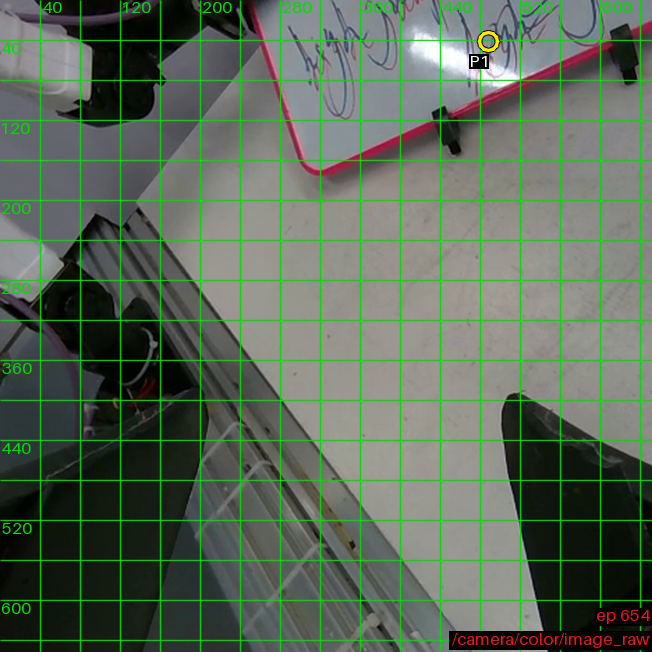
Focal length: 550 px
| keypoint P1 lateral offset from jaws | 3.7 inches to the right |
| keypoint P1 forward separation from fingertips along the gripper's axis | 15.3 inches |
